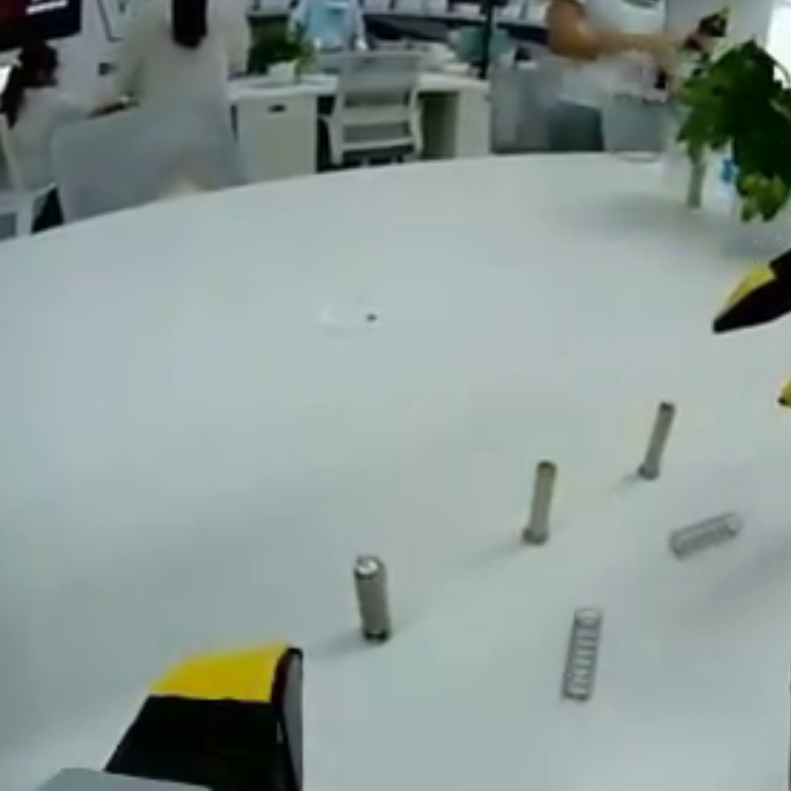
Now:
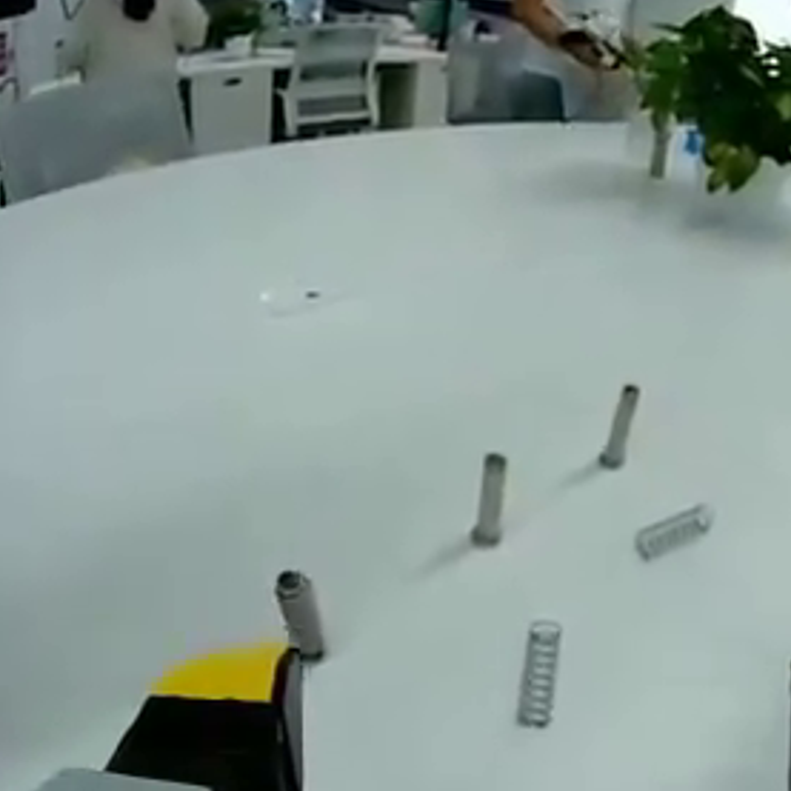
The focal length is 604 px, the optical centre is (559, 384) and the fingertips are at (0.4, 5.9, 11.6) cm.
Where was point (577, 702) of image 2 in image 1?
[615, 690]
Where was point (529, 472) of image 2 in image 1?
[574, 479]
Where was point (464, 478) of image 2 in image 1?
[514, 483]
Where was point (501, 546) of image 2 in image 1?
[548, 544]
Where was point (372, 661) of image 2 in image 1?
[427, 644]
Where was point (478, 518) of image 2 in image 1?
[529, 518]
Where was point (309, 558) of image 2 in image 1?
[373, 550]
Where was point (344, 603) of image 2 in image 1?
[410, 588]
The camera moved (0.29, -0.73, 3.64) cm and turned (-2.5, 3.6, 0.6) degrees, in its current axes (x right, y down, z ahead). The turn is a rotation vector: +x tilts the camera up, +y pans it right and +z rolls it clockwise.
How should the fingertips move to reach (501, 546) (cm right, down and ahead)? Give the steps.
Same point in image 1: (548, 544)
Lens distortion: small
With the camera's turn undone = (548, 544) rotated by (2.5, -3.6, -0.6) degrees = (512, 517)
Disparity in y = 517 - 546 = -29 px
Pixels from centre = 517 - 384 = 133 px
Depth = (focal length × move down - pixels from centre × move ahead) / disparity = (604 × (-0.73) - 133 × 3.64) / (-29) = (-440.92 - 484.12) / (-29) = -925.04 / (-29) = 31.9 cm
Right of the camera ≈ -3.2 cm
Down from the camera ≈ 8.8 cm
Offset = (right, down, depth) - fingertips = (-3.2, 8.8, 31.9) - (0.4, 5.9, 11.6) = (-3.6, 2.9, 20.3) cm
Would closing now pinch that exact spot? no
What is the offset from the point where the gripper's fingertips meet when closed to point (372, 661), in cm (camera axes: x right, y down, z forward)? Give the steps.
Same point in image 1: (427, 644)
Lens distortion: too large to triangulate
Estimated depth ≈ 24.9 cm
Right of the camera ≈ -8.6 cm
Down from the camera ≈ 12.8 cm
Offset = (right, down, depth) - fingertips = (-8.6, 12.8, 24.9) - (0.4, 5.9, 11.6) = (-9.0, 6.9, 13.3) cm
Would closing now pinch that exact spot? no
